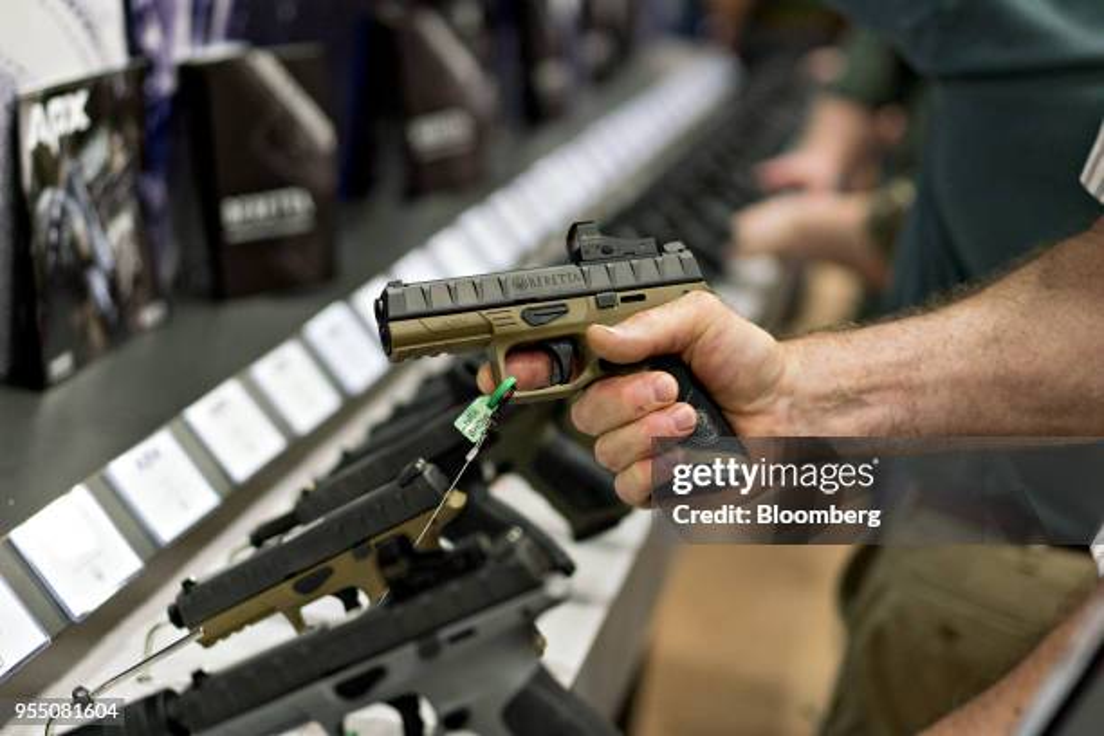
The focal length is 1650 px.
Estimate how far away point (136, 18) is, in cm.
117.3
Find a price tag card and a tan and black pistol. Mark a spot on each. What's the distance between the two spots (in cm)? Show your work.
Price tag card: pixel (76, 552), depth ~ 94.6 cm
Tan and black pistol: pixel (552, 316), depth ~ 86.8 cm
Offset across the image ~ 30.4 cm
Depth offset = 94.6 - 86.8 = 7.8 cm
Total distance = sqrt(offset across the image**2 + depth offset**2) = sqrt(30.4**2 + 7.8**2) = 31.4 cm
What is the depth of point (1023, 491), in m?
0.907
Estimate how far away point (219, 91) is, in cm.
121.8
